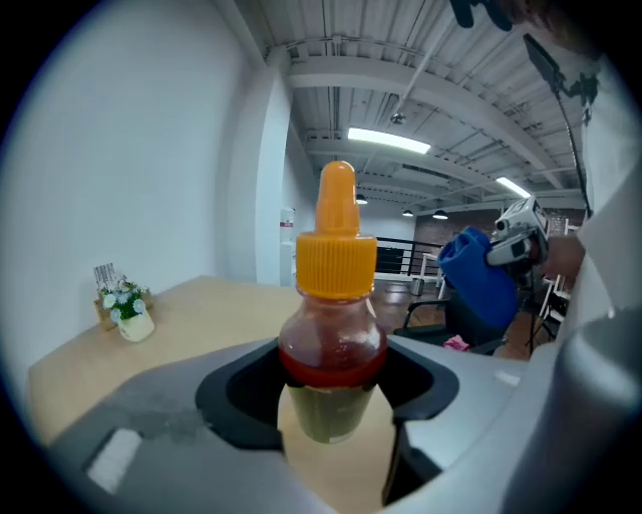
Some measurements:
What depth does the camera see the bottle @ (330, 341) at (cm)? Answer: 7.2 centimeters
What is the distance between the camera and point (361, 191) (cm)? Answer: 419.9 centimeters
Point (342, 192) or point (309, 121), farther from camera? Answer: point (309, 121)
I'm trying to tell which is farther from the camera, point (259, 296) or point (239, 320). Answer: point (259, 296)
Please compare point (244, 239) and point (376, 301) and say which is nearer to the camera. Answer: point (244, 239)
Distance from point (259, 296) to the bottle @ (330, 341) (cm)? Answer: 63.9 centimeters
